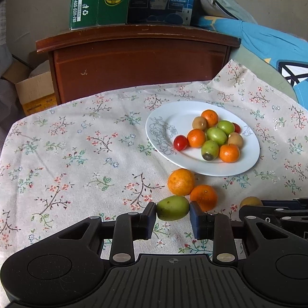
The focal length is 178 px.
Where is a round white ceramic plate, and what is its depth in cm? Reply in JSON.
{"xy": [250, 162], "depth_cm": 26.5}
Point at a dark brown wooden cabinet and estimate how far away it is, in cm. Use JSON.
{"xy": [138, 65], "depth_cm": 35.3}
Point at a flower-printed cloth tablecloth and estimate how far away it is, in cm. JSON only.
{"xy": [79, 160], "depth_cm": 24.0}
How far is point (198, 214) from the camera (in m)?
0.11
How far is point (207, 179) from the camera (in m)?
0.25
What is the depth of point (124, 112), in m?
0.34
